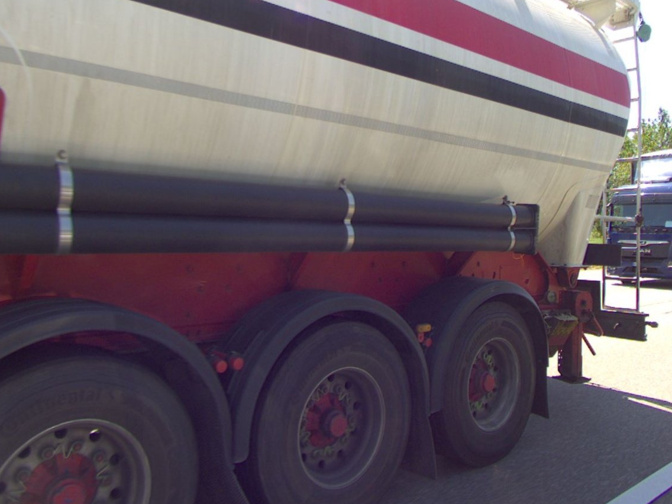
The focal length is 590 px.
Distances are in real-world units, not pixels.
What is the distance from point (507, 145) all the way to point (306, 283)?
1668mm

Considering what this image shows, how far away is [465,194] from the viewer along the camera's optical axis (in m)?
4.04

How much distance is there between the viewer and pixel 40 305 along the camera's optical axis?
253 cm

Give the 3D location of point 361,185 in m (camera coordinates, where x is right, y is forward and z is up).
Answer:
(0.15, 3.40, 0.37)

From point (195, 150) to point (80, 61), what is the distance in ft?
2.21

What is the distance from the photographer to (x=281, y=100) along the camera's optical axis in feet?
8.67

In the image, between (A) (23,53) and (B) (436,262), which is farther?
(B) (436,262)

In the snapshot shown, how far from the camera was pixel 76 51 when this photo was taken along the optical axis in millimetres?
2062

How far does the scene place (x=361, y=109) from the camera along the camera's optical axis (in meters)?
2.97

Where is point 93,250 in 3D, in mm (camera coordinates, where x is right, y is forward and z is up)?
(-1012, 2453, 8)

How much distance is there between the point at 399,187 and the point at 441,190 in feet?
1.27

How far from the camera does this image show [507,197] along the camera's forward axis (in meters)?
4.33

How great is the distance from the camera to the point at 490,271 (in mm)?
4331

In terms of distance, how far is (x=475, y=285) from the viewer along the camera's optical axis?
4100 millimetres

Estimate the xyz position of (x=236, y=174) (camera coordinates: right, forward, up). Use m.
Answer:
(-0.49, 2.87, 0.37)

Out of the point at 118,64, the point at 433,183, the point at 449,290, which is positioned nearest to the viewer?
the point at 118,64

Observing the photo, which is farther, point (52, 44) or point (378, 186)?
point (378, 186)

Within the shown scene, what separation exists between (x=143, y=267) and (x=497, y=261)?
2.95 m

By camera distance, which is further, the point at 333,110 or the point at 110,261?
the point at 333,110

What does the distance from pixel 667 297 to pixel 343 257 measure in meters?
12.0

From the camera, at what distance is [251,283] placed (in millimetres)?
3220

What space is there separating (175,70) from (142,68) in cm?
16

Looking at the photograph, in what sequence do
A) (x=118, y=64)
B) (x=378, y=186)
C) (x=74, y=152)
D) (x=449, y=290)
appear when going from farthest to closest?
1. (x=449, y=290)
2. (x=378, y=186)
3. (x=74, y=152)
4. (x=118, y=64)
